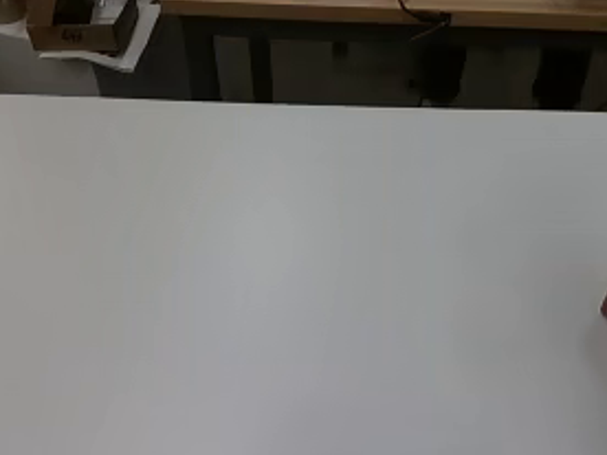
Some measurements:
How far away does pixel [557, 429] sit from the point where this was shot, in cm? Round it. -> ~46 centimeters
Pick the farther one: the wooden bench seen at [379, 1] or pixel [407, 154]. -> The wooden bench seen at [379, 1]
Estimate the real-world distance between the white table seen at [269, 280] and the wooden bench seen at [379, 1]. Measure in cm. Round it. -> ~75 centimeters
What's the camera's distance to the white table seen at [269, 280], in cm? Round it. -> ~57 centimeters
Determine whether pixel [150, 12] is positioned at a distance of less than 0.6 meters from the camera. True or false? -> False
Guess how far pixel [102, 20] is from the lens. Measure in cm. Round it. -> ~110 centimeters
